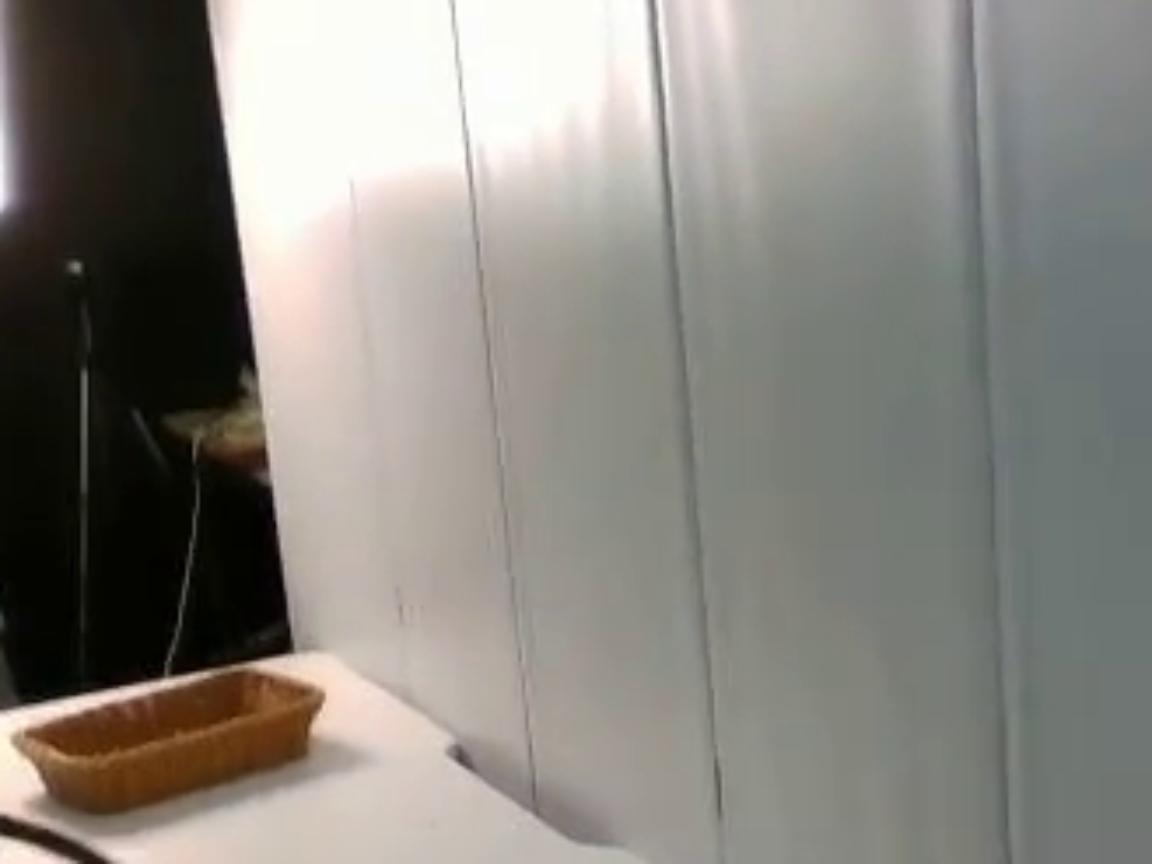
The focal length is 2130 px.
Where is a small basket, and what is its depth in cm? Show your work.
Location: (218, 725)
Opposite edges: (43, 778), (325, 696)
Size in the image = sqrt((325 - 43)^2 + (778 - 696)^2) = 294 px
Actual size: about 30.2 cm
Distance from the camera = focal length * actual size / size in the image = 2130 * 30.2 / 294 = 218.8 cm
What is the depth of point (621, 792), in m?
1.84
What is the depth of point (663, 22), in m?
1.47
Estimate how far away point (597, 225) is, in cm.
164.2
